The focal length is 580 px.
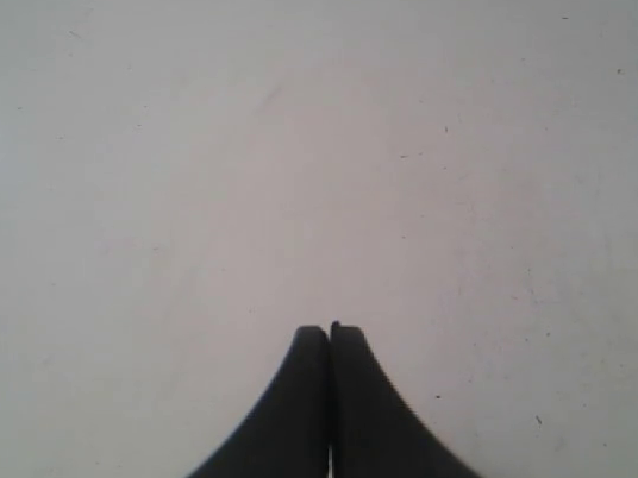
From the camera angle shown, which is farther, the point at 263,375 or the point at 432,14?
the point at 432,14

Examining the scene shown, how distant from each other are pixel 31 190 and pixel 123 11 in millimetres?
260

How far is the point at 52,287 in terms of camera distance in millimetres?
300

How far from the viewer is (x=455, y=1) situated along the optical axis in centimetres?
50.3

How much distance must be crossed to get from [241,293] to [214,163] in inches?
4.38

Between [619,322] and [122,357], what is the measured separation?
0.220 m

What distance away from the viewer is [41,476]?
0.754 ft

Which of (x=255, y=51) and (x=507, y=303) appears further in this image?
(x=255, y=51)

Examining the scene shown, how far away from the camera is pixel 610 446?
221 mm

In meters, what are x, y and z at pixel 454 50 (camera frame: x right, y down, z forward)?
(0.104, -0.145, 0.445)

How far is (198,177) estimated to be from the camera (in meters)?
0.356

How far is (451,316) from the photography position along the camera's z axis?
0.878 feet

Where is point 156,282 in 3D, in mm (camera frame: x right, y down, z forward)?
(-82, 22, 297)

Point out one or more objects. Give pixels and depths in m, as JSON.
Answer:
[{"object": "white counter", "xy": [299, 131], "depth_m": 0.385}]

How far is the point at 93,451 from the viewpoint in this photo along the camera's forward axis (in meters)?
0.236

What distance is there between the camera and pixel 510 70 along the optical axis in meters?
0.417

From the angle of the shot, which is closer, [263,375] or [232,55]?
[263,375]

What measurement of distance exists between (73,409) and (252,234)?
0.119 metres
